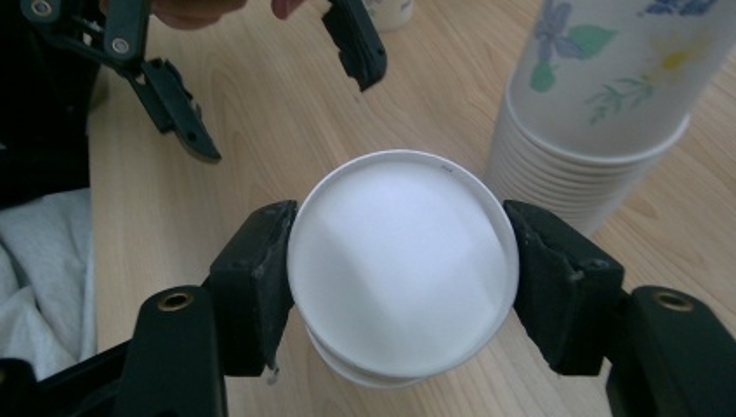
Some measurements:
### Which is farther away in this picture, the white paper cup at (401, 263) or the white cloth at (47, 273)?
the white cloth

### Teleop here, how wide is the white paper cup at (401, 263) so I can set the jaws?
approx. 2.0 inches

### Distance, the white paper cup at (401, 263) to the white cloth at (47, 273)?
approx. 12.0 inches

